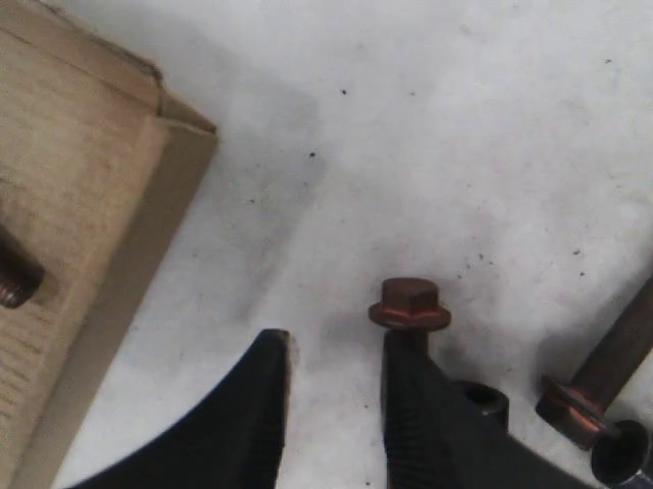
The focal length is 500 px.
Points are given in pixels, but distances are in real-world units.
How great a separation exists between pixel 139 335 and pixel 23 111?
0.219 feet

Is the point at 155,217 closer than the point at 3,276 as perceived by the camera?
Yes

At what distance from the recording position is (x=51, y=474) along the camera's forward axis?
133 mm

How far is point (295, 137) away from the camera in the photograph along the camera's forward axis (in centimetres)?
13.2

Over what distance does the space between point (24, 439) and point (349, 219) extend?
0.085 meters

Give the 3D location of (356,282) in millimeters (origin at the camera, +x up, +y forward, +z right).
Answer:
(-16, 135, 8)

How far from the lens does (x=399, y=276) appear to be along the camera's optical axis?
134 millimetres

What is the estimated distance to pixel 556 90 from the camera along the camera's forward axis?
0.128 metres

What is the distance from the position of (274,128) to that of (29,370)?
9.5 cm

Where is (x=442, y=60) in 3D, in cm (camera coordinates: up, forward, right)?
(4.1, 12.9, 2.9)

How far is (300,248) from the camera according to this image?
0.135 metres

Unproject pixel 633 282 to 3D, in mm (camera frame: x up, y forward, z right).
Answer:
(-16, 131, 79)

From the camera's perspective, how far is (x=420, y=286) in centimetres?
12.8

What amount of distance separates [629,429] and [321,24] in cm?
12.7

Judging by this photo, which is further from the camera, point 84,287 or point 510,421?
point 510,421

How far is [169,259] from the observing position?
13.6cm

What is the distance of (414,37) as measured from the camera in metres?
0.129

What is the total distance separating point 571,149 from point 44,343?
0.490ft

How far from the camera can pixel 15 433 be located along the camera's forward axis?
3.98 inches

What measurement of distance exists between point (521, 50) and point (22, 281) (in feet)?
0.466
